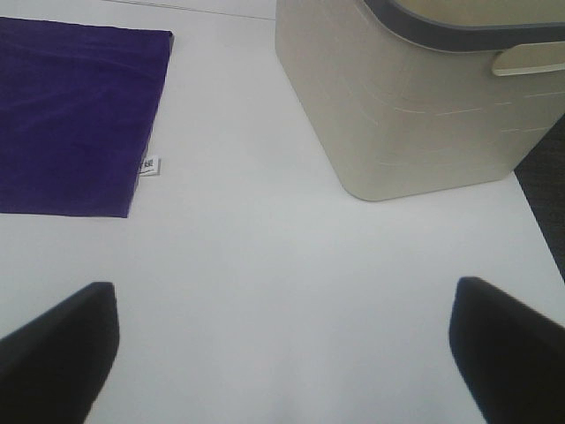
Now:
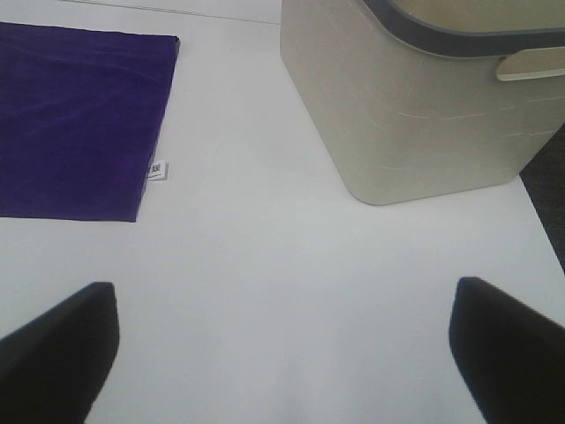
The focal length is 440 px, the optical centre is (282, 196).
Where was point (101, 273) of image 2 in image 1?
[92, 269]
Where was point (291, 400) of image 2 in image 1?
[285, 397]
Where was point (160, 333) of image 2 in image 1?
[152, 330]
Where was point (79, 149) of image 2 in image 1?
[70, 144]
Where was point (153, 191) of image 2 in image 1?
[145, 186]
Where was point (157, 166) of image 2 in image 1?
[150, 161]
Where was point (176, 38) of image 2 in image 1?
[169, 33]
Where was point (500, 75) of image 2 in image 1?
[495, 70]
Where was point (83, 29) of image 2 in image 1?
[75, 23]
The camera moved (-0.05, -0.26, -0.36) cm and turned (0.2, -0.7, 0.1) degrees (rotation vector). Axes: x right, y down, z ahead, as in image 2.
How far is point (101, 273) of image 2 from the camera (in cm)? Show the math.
Match in image 1: (92, 269)
Lens distortion: small
Without the rotation = (92, 269) rotated by (-0.2, 0.7, -0.1) degrees = (98, 271)
Shift in x = 98 - 101 = -3 px, too small to triangulate
Depth by eye ~ 38.7 cm
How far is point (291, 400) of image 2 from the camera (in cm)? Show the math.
Match in image 1: (285, 397)
Lens distortion: small
Without the rotation = (285, 397) rotated by (-0.2, 0.7, -0.1) degrees = (291, 399)
Shift in y = 399 - 400 = -1 px, too small to triangulate
Depth by eye ~ 33.6 cm
